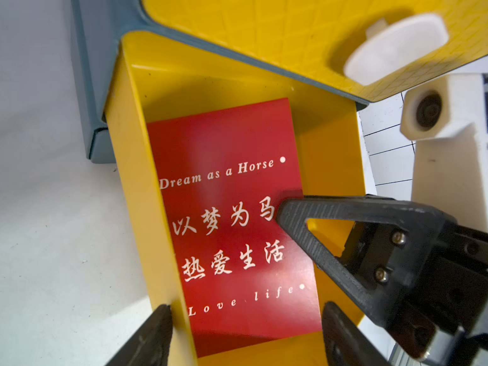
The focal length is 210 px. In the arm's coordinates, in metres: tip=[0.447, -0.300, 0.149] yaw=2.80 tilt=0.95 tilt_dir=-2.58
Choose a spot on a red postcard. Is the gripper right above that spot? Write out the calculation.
Red postcard: at (226, 161)
Where the gripper would land: (196, 294)
Error right in the image ~ 0.003 m
Error up in the image ~ 0.071 m
Image right, in the arm's axes = (cos(yaw), sin(yaw)) = (cos(2.80), sin(2.80)) = (-0.942, 0.335)
Image up, in the arm's axes = (-sin(yaw), cos(yaw)) = (-0.335, -0.942)
Move = error right * image right + error up * image up = 0.003 * (-0.942, 0.335) + 0.071 * (-0.335, -0.942) = (-0.027, -0.066) m
Goal = tip + move = (0.447, -0.300) + (-0.027, -0.066) = (0.420, -0.366) m
Length of the move = sqrt((-0.027)**2 + (-0.066)**2) = 0.071 m
Lined up (within 0.02 m)? 0.071 >= 0.02, so no
